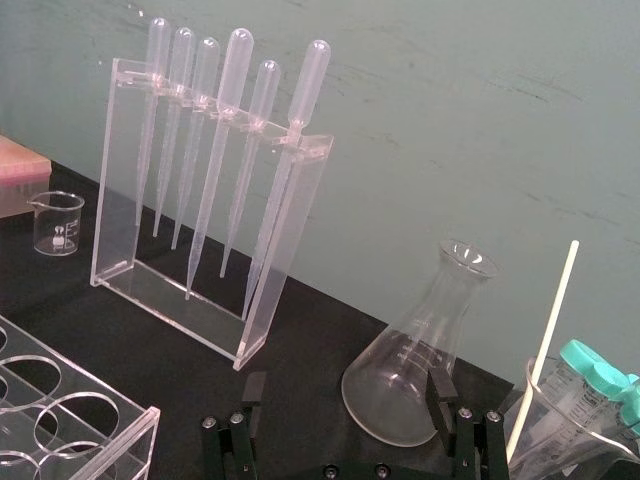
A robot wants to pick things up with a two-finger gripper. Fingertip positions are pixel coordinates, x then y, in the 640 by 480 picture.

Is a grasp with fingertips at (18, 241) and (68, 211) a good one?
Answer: Yes

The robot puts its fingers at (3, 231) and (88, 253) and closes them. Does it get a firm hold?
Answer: No

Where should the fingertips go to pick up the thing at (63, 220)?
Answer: [[13, 227], [95, 230]]

